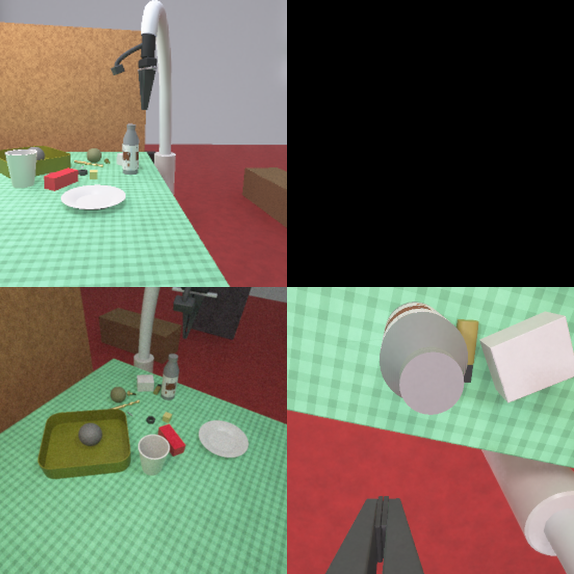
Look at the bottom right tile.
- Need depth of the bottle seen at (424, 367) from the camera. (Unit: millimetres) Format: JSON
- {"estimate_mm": 155}
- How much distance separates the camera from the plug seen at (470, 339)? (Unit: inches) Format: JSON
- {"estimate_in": 12}
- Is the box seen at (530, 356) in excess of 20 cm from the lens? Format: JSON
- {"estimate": true}
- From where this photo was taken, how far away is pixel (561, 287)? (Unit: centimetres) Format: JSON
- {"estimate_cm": 30}
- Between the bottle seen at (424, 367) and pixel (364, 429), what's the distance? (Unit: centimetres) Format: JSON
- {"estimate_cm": 94}
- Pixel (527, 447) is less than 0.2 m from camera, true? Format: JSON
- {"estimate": false}
